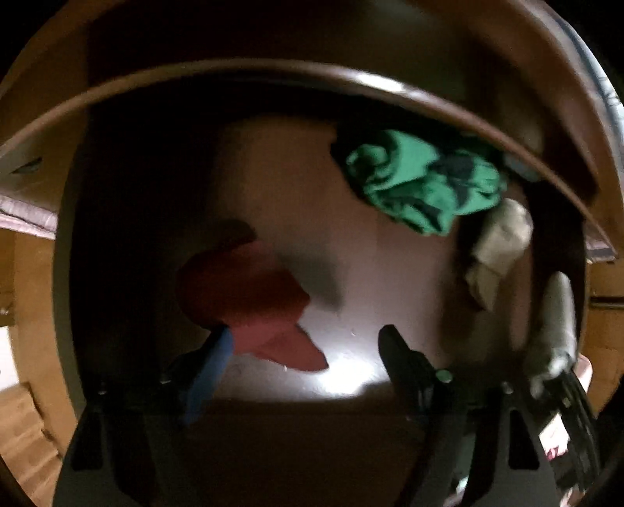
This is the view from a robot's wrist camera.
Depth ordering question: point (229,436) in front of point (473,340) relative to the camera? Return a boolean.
True
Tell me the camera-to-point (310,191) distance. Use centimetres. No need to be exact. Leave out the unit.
16
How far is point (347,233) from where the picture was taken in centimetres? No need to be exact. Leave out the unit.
17
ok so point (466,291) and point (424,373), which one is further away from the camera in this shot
point (466,291)
